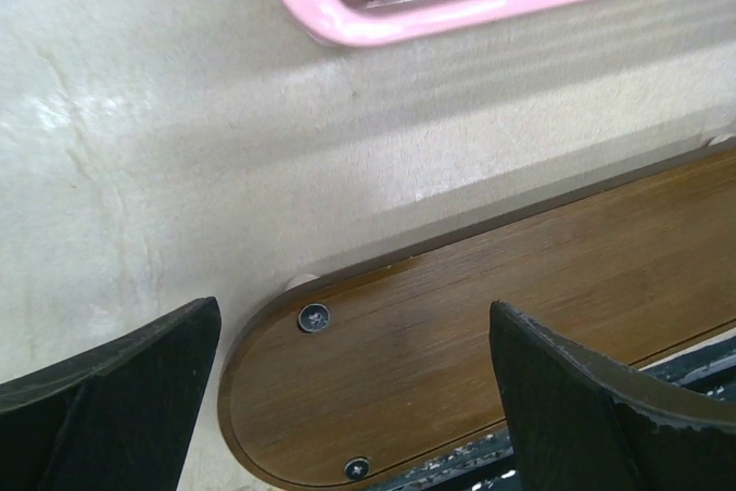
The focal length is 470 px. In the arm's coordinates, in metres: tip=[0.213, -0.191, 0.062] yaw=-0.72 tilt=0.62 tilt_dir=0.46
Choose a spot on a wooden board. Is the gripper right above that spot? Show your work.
Wooden board: at (633, 260)
Where the gripper would land: (336, 278)
Gap right in the picture ~ 0.137 m
Gap up in the picture ~ -0.004 m
Picture right, in the arm's axes = (cos(yaw), sin(yaw)) = (cos(-0.72), sin(-0.72)) = (0.752, -0.659)
Picture up, in the arm's axes = (-sin(yaw), cos(yaw)) = (0.659, 0.752)
Move = gap right * picture right + gap up * picture up = 0.137 * (0.752, -0.659) + (-0.004) * (0.659, 0.752) = (0.100, -0.093) m
Goal = tip + move = (0.213, -0.191) + (0.100, -0.093) = (0.313, -0.284) m
Length of the move = sqrt(0.100**2 + (-0.093)**2) = 0.137 m
Lined up (within 0.02 m)? 0.137 >= 0.02, so no
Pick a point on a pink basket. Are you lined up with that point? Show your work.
Pink basket: at (349, 17)
Where the gripper would land: (336, 278)
Gap right in the picture ~ -0.008 m, ignoring height (the point only appears right of the landing spot because of the viewpoint)
Gap up in the picture ~ 0.079 m
Picture right, in the arm's axes = (cos(yaw), sin(yaw)) = (cos(-0.72), sin(-0.72)) = (0.752, -0.659)
Picture up, in the arm's axes = (-sin(yaw), cos(yaw)) = (0.659, 0.752)
Move = gap right * picture right + gap up * picture up = -0.008 * (0.752, -0.659) + 0.079 * (0.659, 0.752) = (0.046, 0.065) m
Goal = tip + move = (0.213, -0.191) + (0.046, 0.065) = (0.259, -0.126) m
Length of the move = sqrt(0.046**2 + 0.065**2) = 0.080 m
Lined up (within 0.02 m)? 0.080 >= 0.02, so no
